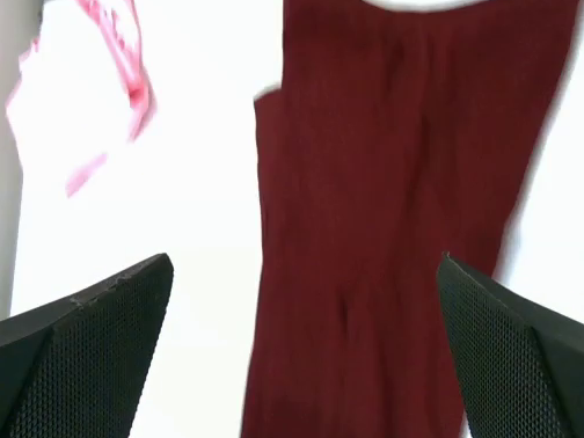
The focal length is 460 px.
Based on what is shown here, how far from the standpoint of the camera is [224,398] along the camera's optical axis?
454 millimetres

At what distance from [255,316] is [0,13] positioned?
584 mm

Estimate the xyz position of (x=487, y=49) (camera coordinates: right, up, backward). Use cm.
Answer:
(14.1, 12.2, -31.5)

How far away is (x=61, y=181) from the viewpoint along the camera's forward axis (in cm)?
55.8

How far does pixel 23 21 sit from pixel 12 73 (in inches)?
3.14

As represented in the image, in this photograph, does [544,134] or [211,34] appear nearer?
[544,134]

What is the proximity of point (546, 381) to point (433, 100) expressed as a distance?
293mm

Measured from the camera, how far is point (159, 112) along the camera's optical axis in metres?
0.509

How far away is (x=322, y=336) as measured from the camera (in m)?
0.384

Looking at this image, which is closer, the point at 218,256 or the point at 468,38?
the point at 468,38

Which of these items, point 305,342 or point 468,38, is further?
point 305,342

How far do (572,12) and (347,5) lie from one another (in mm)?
172

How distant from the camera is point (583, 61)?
0.949 feet

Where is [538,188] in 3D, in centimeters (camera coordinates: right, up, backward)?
(17.1, 2.1, -30.4)

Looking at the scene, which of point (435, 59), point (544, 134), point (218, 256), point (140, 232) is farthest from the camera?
point (140, 232)

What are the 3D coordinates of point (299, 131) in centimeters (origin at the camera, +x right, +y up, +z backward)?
(0.7, 7.8, -40.2)

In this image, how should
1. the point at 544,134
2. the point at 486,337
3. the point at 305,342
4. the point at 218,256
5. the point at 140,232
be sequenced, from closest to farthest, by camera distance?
the point at 486,337
the point at 544,134
the point at 305,342
the point at 218,256
the point at 140,232

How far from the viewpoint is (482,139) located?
31.7 centimetres

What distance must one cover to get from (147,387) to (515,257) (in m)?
0.407

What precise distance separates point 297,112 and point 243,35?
110 mm

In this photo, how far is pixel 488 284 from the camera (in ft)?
0.369

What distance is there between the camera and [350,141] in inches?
14.69

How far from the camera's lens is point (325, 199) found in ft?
1.265
